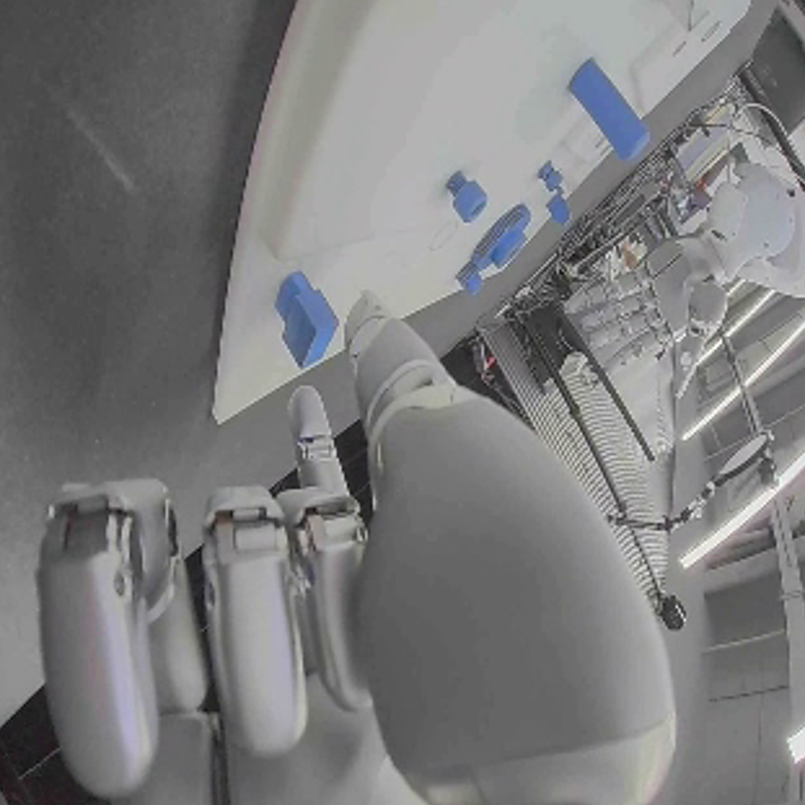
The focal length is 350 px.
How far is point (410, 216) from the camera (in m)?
0.131
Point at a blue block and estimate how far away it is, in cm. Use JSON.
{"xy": [311, 322], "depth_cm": 12.9}
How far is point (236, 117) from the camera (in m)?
0.069
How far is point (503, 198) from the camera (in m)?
0.222
